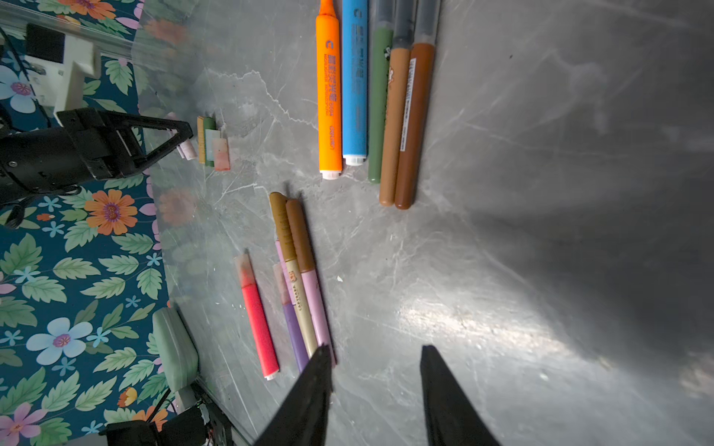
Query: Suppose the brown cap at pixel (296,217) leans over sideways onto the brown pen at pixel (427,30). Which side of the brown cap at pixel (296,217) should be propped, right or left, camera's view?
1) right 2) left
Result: 1
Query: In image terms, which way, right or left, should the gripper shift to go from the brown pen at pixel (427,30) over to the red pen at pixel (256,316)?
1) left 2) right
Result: 1
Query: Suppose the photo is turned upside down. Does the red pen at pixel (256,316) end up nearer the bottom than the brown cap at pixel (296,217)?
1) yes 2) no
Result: 2
